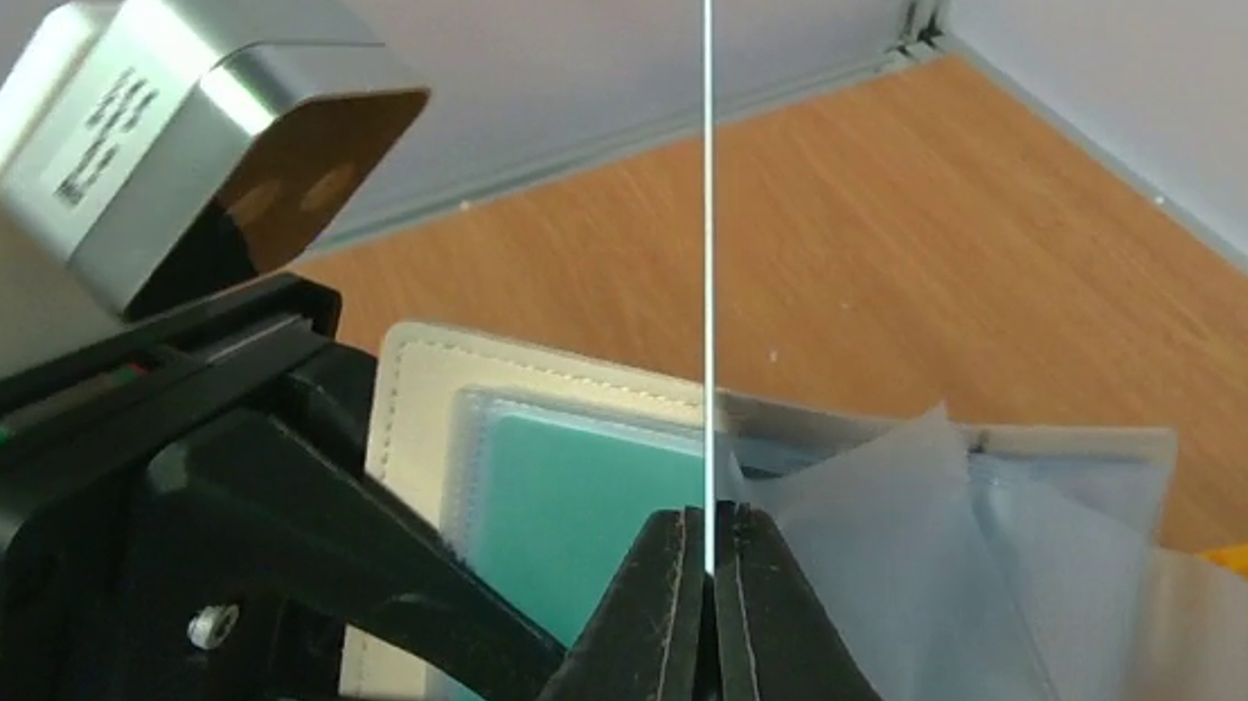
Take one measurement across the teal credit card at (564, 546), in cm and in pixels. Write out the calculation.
Physical size ~ 3.5 cm
Edge pixels: (551, 632), (585, 414)
Size in the image = sqrt((585 - 551)**2 + (632 - 414)**2) = 221 px
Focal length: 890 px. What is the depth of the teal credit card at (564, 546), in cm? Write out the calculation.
Depth = focal length * physical size / size in the image = 890 * 3.5 / 221 = 14.1 cm
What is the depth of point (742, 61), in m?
0.737
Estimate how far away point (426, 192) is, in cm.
63.4
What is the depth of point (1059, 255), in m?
0.577
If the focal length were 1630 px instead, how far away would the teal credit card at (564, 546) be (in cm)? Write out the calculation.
Depth = focal length * physical size / size in the image = 1630 * 3.5 / 221 = 25.8 cm
